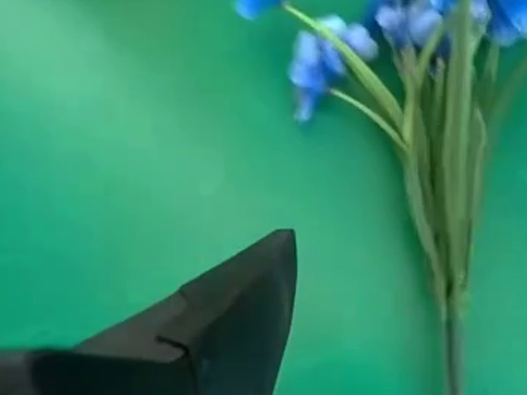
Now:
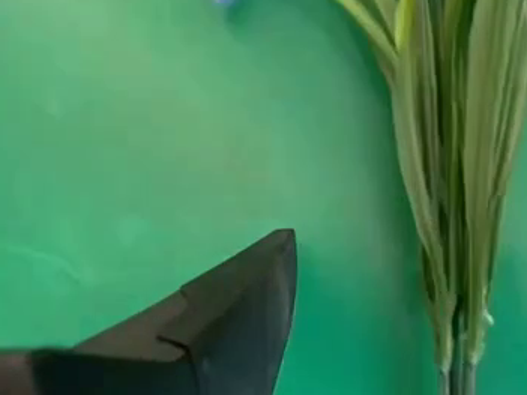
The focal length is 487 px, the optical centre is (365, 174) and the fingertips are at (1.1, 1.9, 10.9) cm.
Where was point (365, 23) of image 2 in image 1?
[385, 128]
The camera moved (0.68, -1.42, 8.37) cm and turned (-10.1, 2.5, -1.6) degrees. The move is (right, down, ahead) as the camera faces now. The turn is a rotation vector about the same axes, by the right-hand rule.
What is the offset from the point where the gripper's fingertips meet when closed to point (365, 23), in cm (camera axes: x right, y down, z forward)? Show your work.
Same point in image 1: (385, 128)
Lens distortion: too large to triangulate
Estimated depth ~ 12.6 cm
Right of the camera = (x - centre x) * depth / focal length = (365 - 365) * 12.6 / 487 = 0.0 cm
Down from the camera = (y - centre y) * depth / focal length = (23 - 174) * 12.6 / 487 = -3.9 cm
Offset = (right, down, depth) - fingertips = (0.0, -3.9, 12.6) - (1.1, 1.9, 10.9) = (-1.1, -5.8, 1.7) cm
Between the fingers? no
